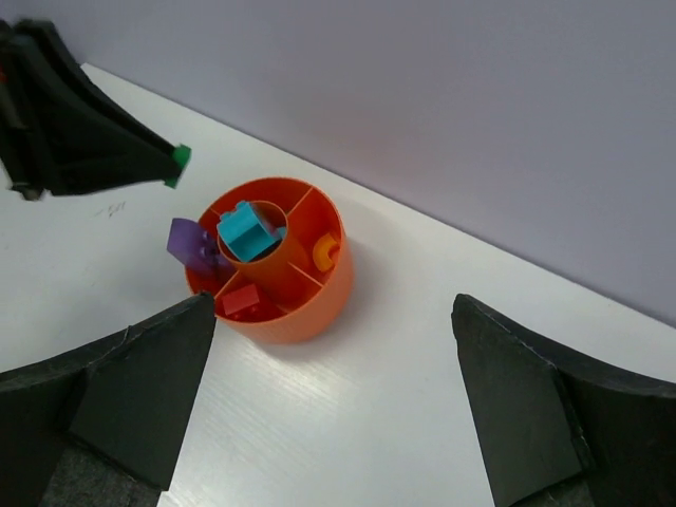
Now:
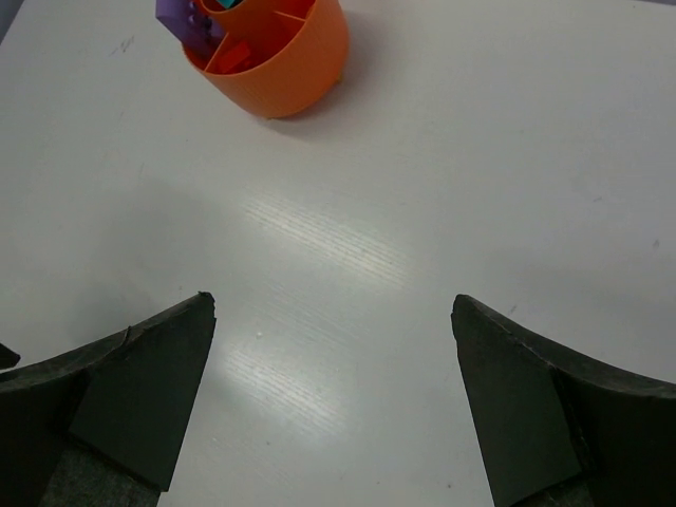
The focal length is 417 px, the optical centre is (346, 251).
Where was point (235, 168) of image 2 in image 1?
[212, 382]
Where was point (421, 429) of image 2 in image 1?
out of view
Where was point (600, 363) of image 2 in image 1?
on the gripper
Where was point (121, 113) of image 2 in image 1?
[93, 285]
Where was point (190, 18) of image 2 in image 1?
[201, 250]
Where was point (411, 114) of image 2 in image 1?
[406, 363]
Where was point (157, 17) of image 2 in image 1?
[168, 250]
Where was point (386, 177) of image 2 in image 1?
[375, 430]
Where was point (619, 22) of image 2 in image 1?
[598, 314]
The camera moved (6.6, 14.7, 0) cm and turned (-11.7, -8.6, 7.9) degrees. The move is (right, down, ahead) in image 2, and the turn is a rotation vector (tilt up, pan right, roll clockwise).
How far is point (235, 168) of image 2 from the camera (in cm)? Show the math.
Same point in image 1: (212, 382)
Lens distortion: small
Corrected for the turn = (212, 382) rotated by (11.7, 8.6, -7.9) degrees = (295, 302)
Shift in y = 302 - 168 = 134 px
Pixels from centre = 302 - 251 = 51 px
Depth = (focal length * move down - pixels from centre * move ahead) / shift = (417 * 14.7 - 51 * 0) / 134 = (6129.9 - 0) / 134 = 6129.9 / 134 = 45.7 cm
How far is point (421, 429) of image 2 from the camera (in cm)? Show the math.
Same point in image 1: out of view, so can't triangulate
Estimated depth ~ 34.6 cm
